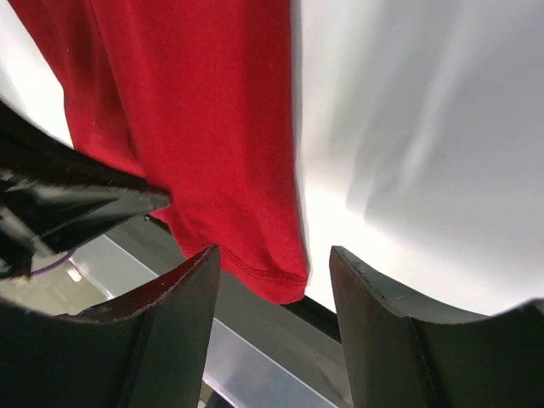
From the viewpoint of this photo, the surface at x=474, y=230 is fifteen centimetres away.
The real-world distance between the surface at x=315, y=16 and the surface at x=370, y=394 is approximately fourteen centimetres.
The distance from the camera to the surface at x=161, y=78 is eighteen centimetres.
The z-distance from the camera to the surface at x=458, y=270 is seventeen centimetres.
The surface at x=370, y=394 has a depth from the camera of ten centimetres.
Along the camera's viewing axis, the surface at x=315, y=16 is thirteen centimetres out.
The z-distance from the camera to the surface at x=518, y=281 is fifteen centimetres.
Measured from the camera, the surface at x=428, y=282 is eighteen centimetres away.
